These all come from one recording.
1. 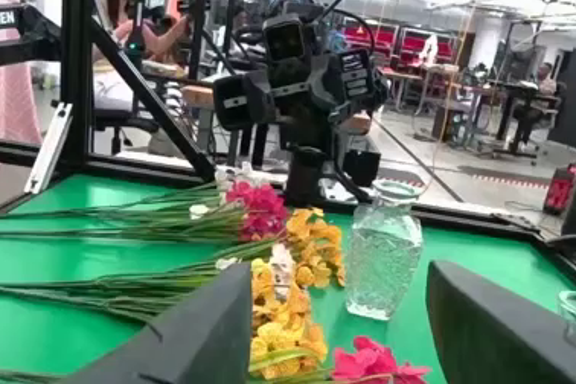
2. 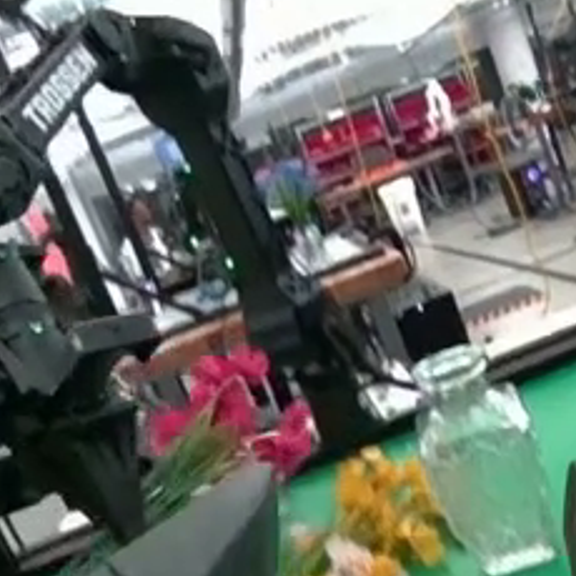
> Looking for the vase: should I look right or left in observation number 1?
Right.
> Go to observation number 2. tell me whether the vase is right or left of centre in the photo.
Right.
